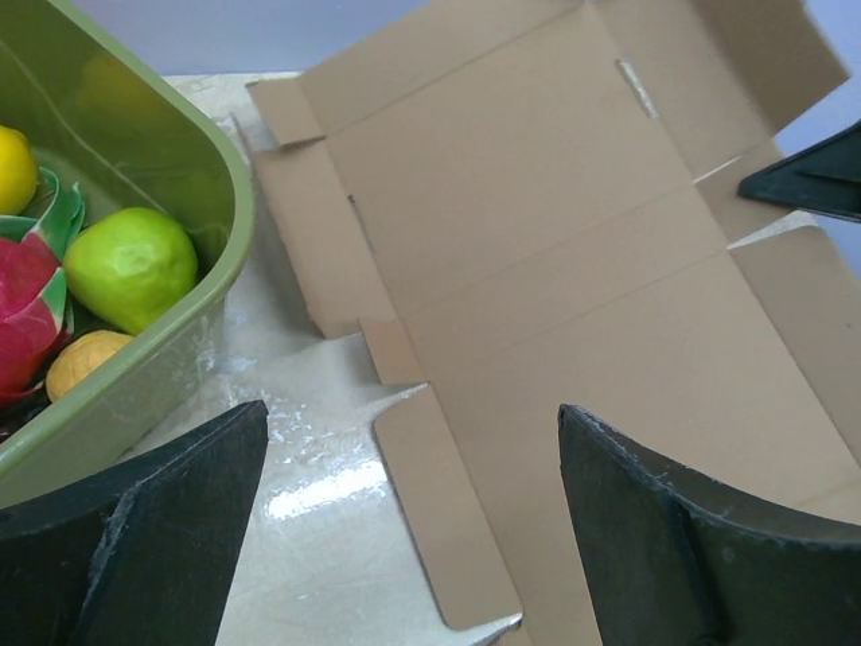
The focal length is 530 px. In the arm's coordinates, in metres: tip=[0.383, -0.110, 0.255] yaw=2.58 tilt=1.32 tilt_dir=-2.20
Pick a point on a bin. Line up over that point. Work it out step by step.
Bin: pixel (102, 121)
Spot straight below the gripper: (321, 517)
Gap right in the image: about -0.161 m
Gap up in the image: about 0.203 m
Image right, in the arm's axes = (cos(yaw), sin(yaw)) = (cos(2.58), sin(2.58)) = (-0.846, 0.533)
Image up, in the arm's axes = (-sin(yaw), cos(yaw)) = (-0.533, -0.846)
Move = gap right * image right + gap up * image up = -0.161 * (-0.846, 0.533) + 0.203 * (-0.533, -0.846) = (0.028, -0.258) m
New position = tip + move = (0.383, -0.110) + (0.028, -0.258) = (0.411, -0.368) m
Length of the move = sqrt(0.028^2 + (-0.258)^2) = 0.260 m
Lined up already (within 0.02 m)? 0.260 >= 0.02, so no
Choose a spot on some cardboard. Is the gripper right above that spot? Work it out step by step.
Cardboard: pixel (501, 182)
Spot straight below the gripper: (321, 517)
Gap right in the image: about 0.103 m
Gap up in the image: about 0.238 m
Image right, in the arm's axes = (cos(yaw), sin(yaw)) = (cos(2.58), sin(2.58)) = (-0.846, 0.533)
Image up, in the arm's axes = (-sin(yaw), cos(yaw)) = (-0.533, -0.846)
Move = gap right * image right + gap up * image up = 0.103 * (-0.846, 0.533) + 0.238 * (-0.533, -0.846) = (-0.214, -0.146) m
New position = tip + move = (0.383, -0.110) + (-0.214, -0.146) = (0.169, -0.256) m
Length of the move = sqrt((-0.214)^2 + (-0.146)^2) = 0.259 m
Lined up (within 0.02 m)? 0.259 >= 0.02, so no
